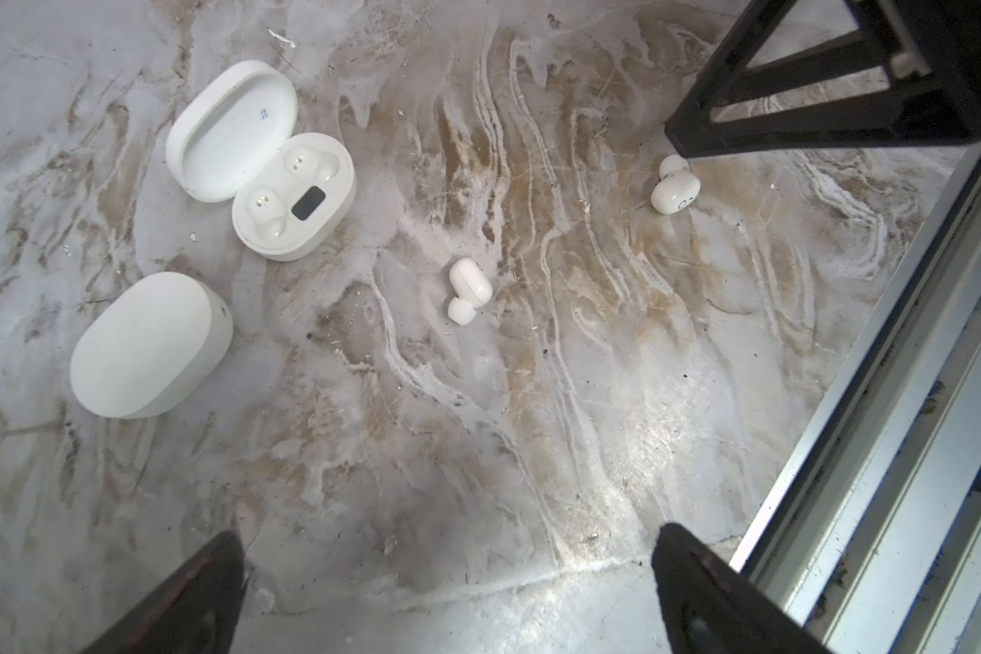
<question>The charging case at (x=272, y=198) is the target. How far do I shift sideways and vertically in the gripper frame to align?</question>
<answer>8cm left, 5cm up</answer>
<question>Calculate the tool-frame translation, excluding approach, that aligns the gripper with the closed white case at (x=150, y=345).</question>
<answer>11cm left, 1cm up</answer>
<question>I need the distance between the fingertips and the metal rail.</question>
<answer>22cm</answer>
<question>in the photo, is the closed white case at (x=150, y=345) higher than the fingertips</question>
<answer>yes</answer>
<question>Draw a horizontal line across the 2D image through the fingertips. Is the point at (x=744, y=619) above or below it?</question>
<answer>below</answer>
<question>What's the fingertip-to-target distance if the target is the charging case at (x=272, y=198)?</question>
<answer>16cm</answer>
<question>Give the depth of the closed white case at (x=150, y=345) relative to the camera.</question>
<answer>16cm</answer>
